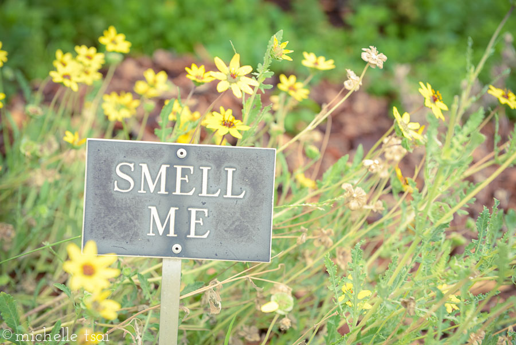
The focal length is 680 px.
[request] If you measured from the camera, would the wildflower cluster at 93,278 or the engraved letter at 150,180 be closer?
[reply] The wildflower cluster.
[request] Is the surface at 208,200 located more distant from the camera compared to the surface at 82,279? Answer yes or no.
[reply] Yes.
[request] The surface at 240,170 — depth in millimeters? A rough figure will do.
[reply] 598 mm.
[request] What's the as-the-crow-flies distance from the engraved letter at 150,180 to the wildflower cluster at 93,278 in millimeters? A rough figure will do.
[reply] 123 mm.
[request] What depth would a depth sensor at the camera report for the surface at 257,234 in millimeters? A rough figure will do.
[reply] 602 mm.
